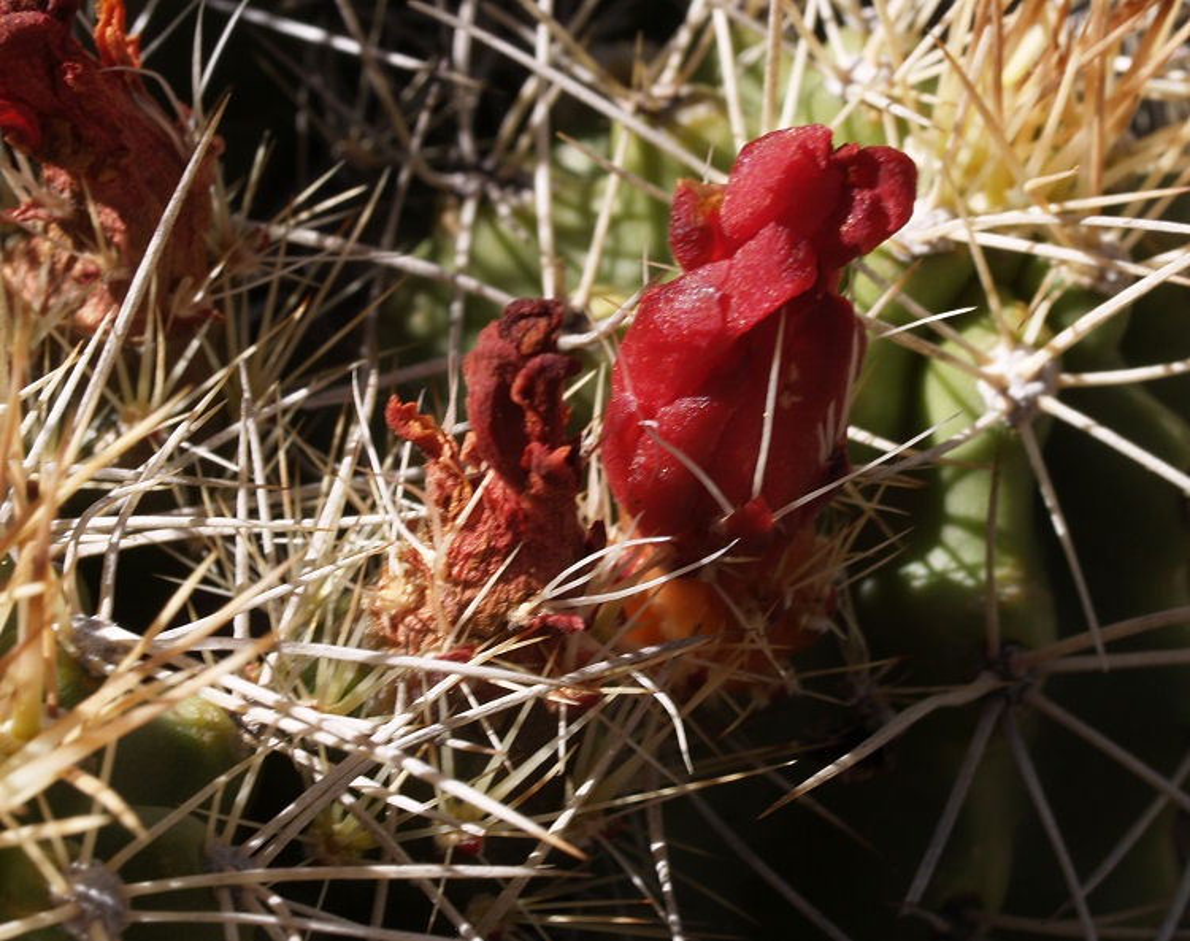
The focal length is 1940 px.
**What length does the withered brown flower at (494, 503) have in cm?**
2.5

**How wide is the withered red bloom at (749, 341), so I know how far to open the claw in cm?**
1.6

**What's the distance from my viewpoint to the withered brown flower at (494, 503) in cm?**
13.9

